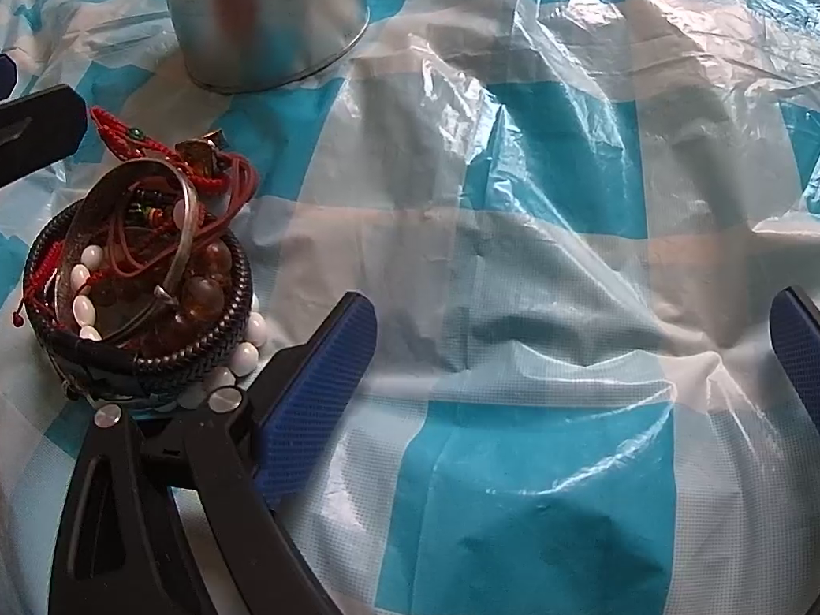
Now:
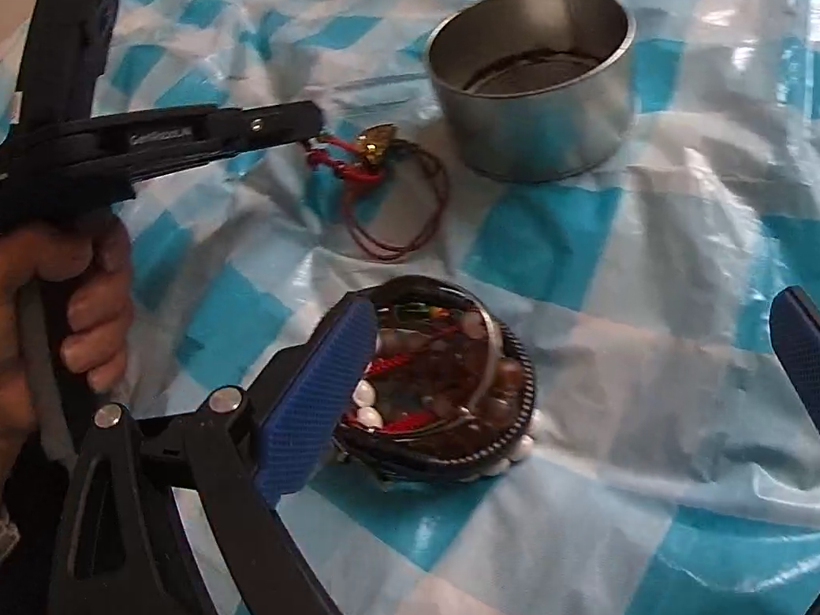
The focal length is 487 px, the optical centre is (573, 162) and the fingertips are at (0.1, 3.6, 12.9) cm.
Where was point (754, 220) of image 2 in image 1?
[480, 89]
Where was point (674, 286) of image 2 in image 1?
[396, 159]
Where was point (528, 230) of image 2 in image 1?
[251, 133]
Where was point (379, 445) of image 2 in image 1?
[84, 347]
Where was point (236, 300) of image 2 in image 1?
out of view
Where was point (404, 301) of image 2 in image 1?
[124, 208]
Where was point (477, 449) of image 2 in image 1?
[184, 345]
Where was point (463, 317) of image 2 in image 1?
[173, 211]
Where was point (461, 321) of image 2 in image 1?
[172, 216]
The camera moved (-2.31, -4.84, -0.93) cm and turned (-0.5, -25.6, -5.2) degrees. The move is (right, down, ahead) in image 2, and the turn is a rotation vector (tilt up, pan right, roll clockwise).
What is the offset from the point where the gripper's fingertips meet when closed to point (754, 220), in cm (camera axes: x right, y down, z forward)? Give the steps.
Same point in image 1: (480, 89)
Lens distortion: small
Corrected for the turn = (480, 89) rotated by (0.5, 25.6, 5.2) degrees = (709, 85)
Shift in y = 85 - 220 = -135 px
Pixels from centre = 85 - 162 = -77 px
Depth = (focal length * move down - pixels from centre * move ahead) / shift = (487 * (-4.84) - (-77) * (-0.93)) / (-135) = (-2357.08 - 71.61) / (-135) = -2428.69 / (-135) = 18.0 cm
Right of the camera ~ 7.0 cm
Down from the camera ~ 2.3 cm
From the fingertips = (right, down, depth) - fingertips = (7.0, 2.3, 18.0) - (0.1, 3.6, 12.9) = (6.9, -1.3, 5.1) cm
Between the fingers? no
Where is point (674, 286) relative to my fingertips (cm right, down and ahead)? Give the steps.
Same point in image 1: (396, 159)
Lens distortion: small
Corrected for the turn = (396, 159) rotated by (0.5, 25.6, 5.2) degrees = (622, 149)
Shift in y = 149 - 286 = -137 px
Pixels from centre = 149 - 162 = -13 px
Depth = (focal length * move down - pixels from centre * move ahead) / shift = (487 * (-4.84) - (-13) * (-0.93)) / (-137) = (-2357.08 - 12.09) / (-137) = -2369.17 / (-137) = 17.3 cm
Right of the camera ~ 3.7 cm
Down from the camera ~ 4.6 cm
From the fingertips = (right, down, depth) - fingertips = (3.7, 4.6, 17.3) - (0.1, 3.6, 12.9) = (3.6, 1.0, 4.4) cm
Between the fingers? no
